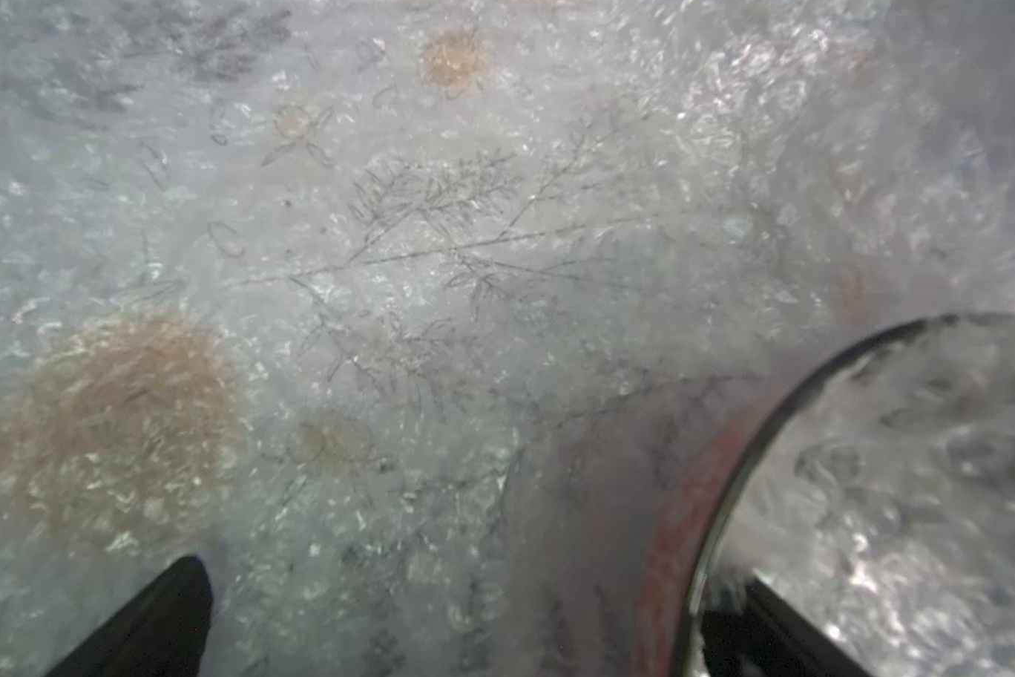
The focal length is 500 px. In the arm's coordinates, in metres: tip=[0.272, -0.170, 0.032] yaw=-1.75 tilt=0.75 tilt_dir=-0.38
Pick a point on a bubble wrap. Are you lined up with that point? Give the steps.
Bubble wrap: at (317, 280)
Going straight down, the gripper lands at: (430, 554)
Offset right in the picture ≈ -0.029 m
Offset up in the picture ≈ 0.058 m
Picture right, in the arm's axes = (cos(yaw), sin(yaw)) = (cos(-1.75), sin(-1.75)) = (-0.178, -0.984)
Picture up, in the arm's axes = (-sin(yaw), cos(yaw)) = (0.984, -0.178)
Move = offset right × picture right + offset up × picture up = -0.029 × (-0.178, -0.984) + 0.058 × (0.984, -0.178) = (0.062, 0.018) m
Target = tip + move = (0.272, -0.170) + (0.062, 0.018) = (0.334, -0.152) m
Distance to move = √(0.062² + 0.018²) = 0.065 m
Lined up (within 0.02 m)? 0.065 ≥ 0.02, so no
